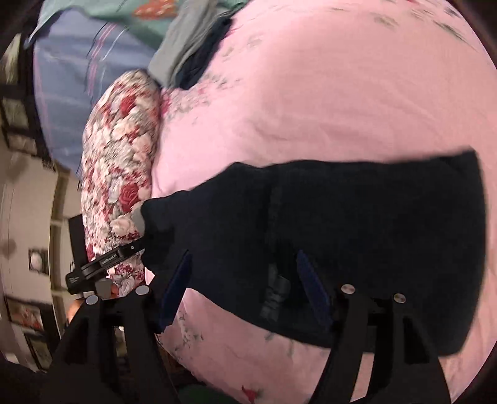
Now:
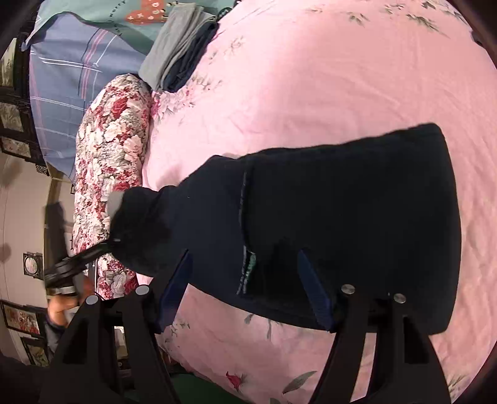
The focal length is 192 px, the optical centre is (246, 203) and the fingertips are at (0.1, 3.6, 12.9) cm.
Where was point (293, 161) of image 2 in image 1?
[333, 177]
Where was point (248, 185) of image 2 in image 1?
[278, 198]
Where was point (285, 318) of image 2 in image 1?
[308, 338]
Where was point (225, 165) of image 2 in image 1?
[249, 174]
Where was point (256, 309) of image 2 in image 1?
[278, 328]
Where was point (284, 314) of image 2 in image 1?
[307, 334]
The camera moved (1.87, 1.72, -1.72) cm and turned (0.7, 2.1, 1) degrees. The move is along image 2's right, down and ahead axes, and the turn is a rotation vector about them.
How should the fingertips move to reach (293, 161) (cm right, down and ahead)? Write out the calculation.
In image 1: (333, 177)
Lens distortion: too large to triangulate
Estimated depth ≈ 15.4 cm
Right of the camera ≈ 3.9 cm
Down from the camera ≈ -3.5 cm
From the fingertips = (right, down, depth) - fingertips = (3.9, -3.5, 15.4) - (0.1, 3.6, 12.9) = (3.8, -7.1, 2.5) cm
Is that point where the fingertips would close? no
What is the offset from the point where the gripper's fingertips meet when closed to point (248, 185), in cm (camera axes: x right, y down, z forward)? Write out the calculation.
In image 1: (278, 198)
Lens distortion: small
Corrected for the turn = (278, 198) rotated by (-0.7, -2.1, -1) degrees = (271, 200)
Shift in x = 271 - 248 = 23 px
Pixels from centre = 271 - 246 = 25 px
Depth = (focal length × move right - pixels from centre × move ahead) / shift = (192 × 1.87 - 25 × (-1.72)) / 23 = (359.04 - (-43)) / 23 = 402.04 / 23 = 17.5 cm
Right of the camera = (x - centre x) × depth / focal length = (248 - 246) × 17.5 / 192 = 0.2 cm
Down from the camera = (y - centre y) × depth / focal length = (185 - 203) × 17.5 / 192 = -1.6 cm
From the fingertips = (right, down, depth) - fingertips = (0.2, -1.6, 17.5) - (0.1, 3.6, 12.9) = (0.1, -5.2, 4.6) cm
Is that point where the fingertips would close? no
